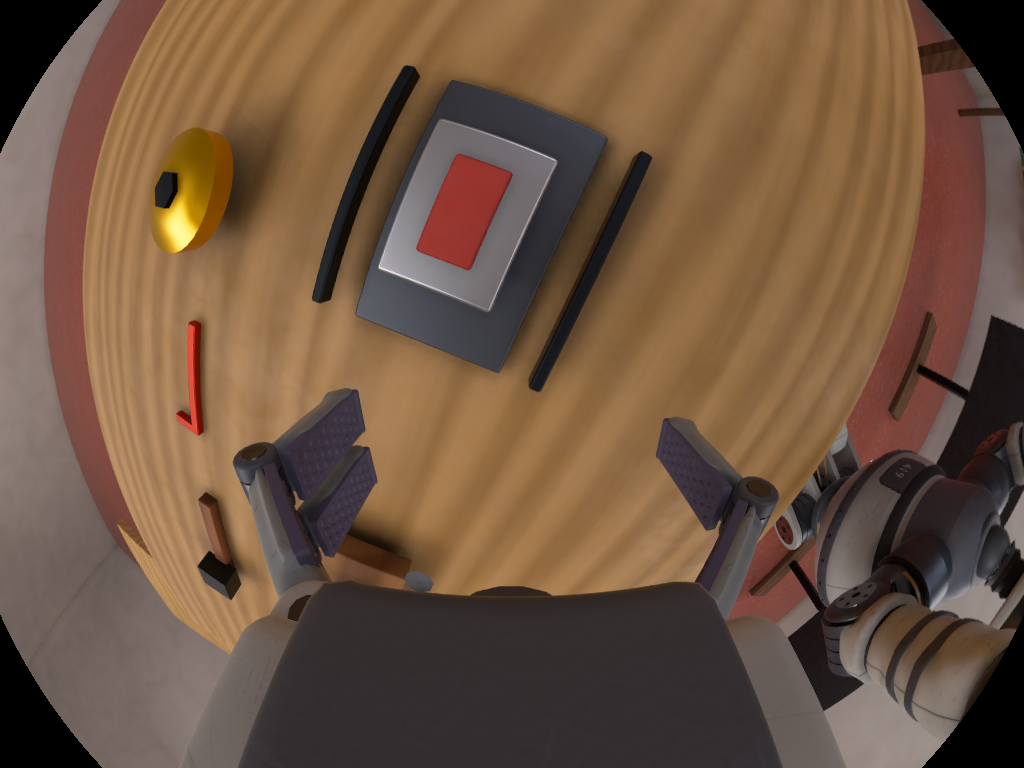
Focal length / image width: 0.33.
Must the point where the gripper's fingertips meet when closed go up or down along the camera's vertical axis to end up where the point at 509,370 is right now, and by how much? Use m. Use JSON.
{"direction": "up", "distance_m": 0.031}

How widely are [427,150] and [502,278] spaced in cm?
7.2

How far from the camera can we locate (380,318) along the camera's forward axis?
0.637 feet

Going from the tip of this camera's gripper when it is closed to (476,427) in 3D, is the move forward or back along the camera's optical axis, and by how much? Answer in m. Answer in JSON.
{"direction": "forward", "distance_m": 0.101}

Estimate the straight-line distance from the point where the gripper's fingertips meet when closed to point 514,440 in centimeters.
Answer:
10.6

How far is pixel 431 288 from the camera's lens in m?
0.15

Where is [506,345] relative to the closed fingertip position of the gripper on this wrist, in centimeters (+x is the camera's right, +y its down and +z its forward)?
(-0.4, -4.5, 7.0)

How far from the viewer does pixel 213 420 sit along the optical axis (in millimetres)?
236

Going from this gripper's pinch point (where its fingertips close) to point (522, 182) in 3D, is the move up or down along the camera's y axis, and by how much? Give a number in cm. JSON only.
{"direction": "up", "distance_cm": 11.2}

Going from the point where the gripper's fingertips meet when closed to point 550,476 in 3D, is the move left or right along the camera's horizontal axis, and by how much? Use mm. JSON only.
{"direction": "right", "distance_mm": 28}

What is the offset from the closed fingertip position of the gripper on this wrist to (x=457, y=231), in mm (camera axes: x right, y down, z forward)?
(-25, -90, 8)

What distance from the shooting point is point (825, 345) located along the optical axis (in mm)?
204

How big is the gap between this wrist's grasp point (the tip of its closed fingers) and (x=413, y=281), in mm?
86

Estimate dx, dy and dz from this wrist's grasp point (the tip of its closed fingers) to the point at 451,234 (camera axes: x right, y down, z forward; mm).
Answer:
(-28, -89, 8)

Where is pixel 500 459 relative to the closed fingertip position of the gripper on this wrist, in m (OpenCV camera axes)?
(-0.009, 0.033, 0.111)

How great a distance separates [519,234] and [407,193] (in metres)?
0.06

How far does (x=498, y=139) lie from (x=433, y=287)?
76 mm

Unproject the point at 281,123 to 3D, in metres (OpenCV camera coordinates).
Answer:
(-0.162, -0.183, 0.147)

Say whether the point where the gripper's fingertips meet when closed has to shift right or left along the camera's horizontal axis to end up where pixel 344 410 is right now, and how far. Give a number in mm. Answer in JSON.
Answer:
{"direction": "left", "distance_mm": 61}

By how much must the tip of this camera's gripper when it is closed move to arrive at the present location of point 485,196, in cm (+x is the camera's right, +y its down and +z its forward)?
(-1.2, -10.4, 0.2)
